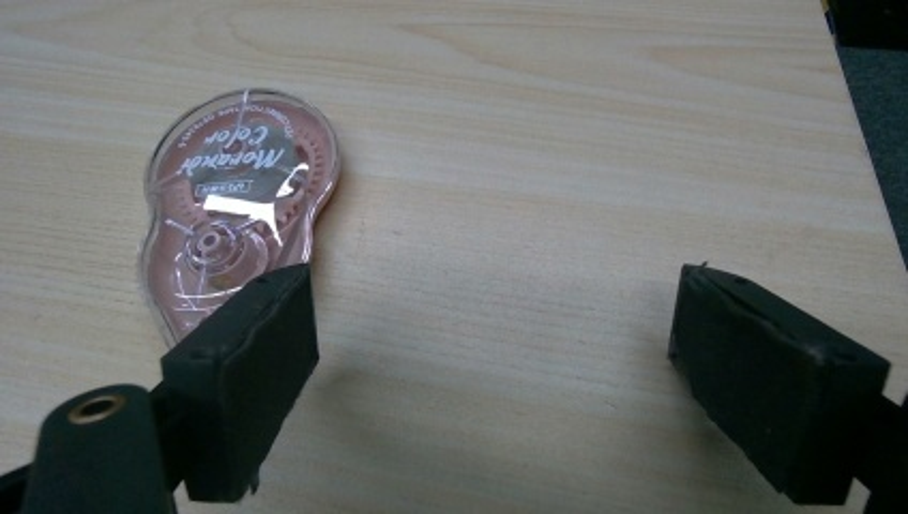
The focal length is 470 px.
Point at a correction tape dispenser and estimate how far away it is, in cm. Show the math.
Location: (245, 168)
Endpoints: (141, 252), (332, 134)
Size in pixels = √((332 - 141)² + (252 - 134)²) = 225 px
True size ≈ 5.8 cm
Depth = focal length × true size / size in pixels = 470 × 5.8 / 225 = 12.1 cm
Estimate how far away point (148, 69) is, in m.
0.169
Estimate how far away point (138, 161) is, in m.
0.146
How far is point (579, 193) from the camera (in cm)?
13.0
